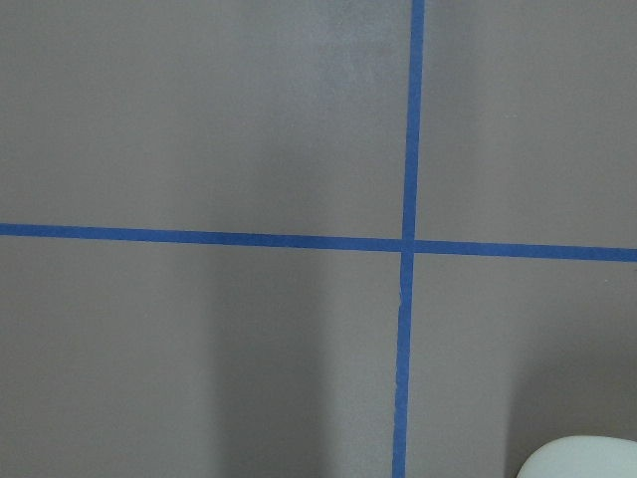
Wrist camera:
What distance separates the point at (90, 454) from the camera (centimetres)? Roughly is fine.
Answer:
38
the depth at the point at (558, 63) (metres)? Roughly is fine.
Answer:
0.35
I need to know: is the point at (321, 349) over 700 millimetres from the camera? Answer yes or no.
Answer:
no
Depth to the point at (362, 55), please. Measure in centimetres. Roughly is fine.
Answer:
37
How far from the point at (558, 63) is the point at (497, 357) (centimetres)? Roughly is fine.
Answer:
23
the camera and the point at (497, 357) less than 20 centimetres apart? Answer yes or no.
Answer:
no
